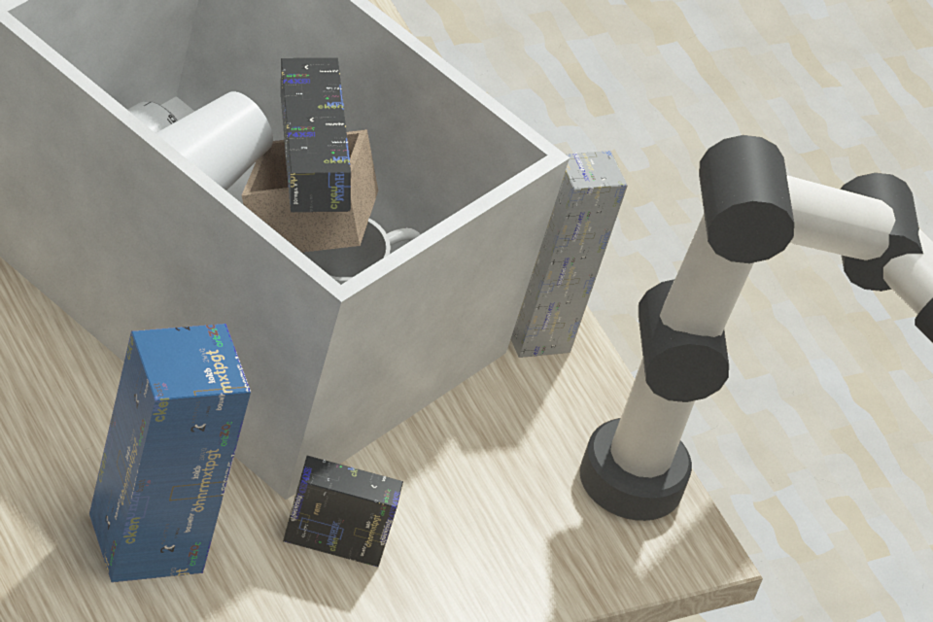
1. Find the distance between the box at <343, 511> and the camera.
302 centimetres
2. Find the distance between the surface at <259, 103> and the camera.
330 centimetres
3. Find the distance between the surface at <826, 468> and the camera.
440 centimetres
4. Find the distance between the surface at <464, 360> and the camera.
318 centimetres
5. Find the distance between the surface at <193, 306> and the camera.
305 centimetres
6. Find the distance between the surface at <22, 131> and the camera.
310 centimetres
